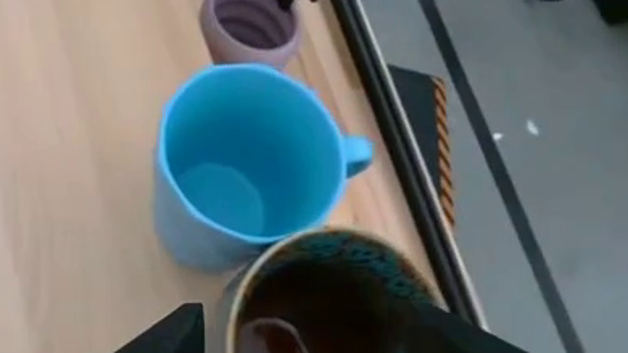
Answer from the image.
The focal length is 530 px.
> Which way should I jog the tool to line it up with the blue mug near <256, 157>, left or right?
left
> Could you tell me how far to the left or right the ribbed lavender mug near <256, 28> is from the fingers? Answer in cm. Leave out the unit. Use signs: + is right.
-1.6
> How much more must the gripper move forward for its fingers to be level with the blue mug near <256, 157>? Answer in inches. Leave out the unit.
8.0
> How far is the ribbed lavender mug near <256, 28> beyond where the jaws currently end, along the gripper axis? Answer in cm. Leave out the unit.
39.8
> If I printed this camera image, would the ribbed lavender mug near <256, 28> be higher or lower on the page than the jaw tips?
higher
